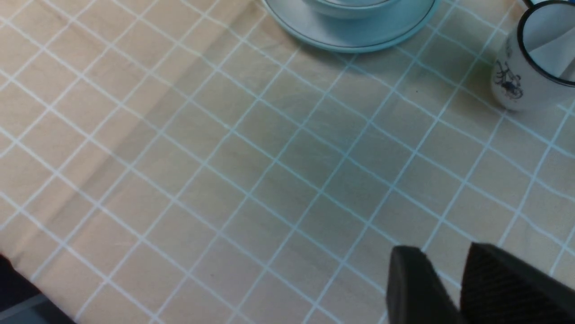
What's the camera depth reading for the spot at pixel x=373, y=94? around 37.5 centimetres
How far is the spot at pixel x=261, y=305 from where the picture was taken? around 31.8 centimetres
How far away does the spot at pixel x=276, y=258 sit from the point where this was shot? around 32.9 centimetres
How much is the distance from the spot at pixel x=105, y=53 to the spot at pixel x=276, y=258? around 24.7 centimetres
Range to the spot at pixel x=429, y=243? around 33.7 centimetres
Is the spot at pixel x=105, y=53 in front of the spot at pixel x=311, y=309, as seen from the camera? True or false? false
